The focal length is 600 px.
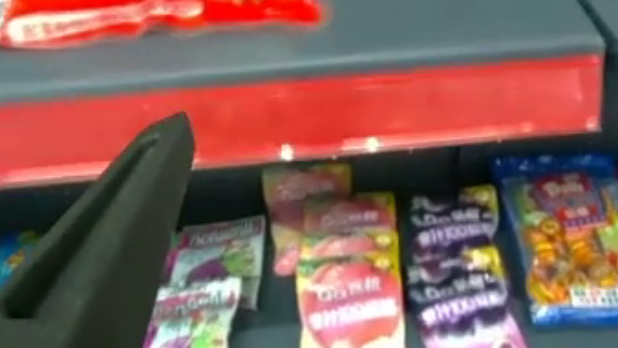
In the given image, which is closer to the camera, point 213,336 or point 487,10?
point 487,10

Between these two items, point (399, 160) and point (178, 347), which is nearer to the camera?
point (178, 347)

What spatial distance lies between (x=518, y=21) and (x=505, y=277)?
39.6 centimetres

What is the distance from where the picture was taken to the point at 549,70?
0.30 m

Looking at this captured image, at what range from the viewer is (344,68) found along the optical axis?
0.31 m

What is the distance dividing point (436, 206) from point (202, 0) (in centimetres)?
45.8

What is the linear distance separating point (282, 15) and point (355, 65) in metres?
0.06

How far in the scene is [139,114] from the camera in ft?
1.03

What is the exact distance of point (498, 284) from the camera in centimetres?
63.8

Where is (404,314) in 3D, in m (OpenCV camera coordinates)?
(0.104, 0.150, 0.638)

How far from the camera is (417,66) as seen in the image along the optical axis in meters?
0.30

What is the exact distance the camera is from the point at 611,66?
30.8 cm

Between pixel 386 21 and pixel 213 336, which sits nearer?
pixel 386 21

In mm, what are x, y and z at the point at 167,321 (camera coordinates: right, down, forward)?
(-141, 150, 637)

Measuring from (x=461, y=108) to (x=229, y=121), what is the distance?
0.390ft

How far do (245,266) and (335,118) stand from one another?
1.345 feet

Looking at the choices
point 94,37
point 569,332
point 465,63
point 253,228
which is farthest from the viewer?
point 253,228

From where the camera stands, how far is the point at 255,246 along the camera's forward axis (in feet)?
2.33

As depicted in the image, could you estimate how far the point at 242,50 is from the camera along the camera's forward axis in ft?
1.06

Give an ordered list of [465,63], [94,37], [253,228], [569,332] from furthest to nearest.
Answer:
1. [253,228]
2. [569,332]
3. [94,37]
4. [465,63]

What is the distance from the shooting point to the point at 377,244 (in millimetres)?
677

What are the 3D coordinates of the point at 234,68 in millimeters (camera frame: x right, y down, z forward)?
(-36, -53, 313)

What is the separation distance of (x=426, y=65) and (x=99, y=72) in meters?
0.17
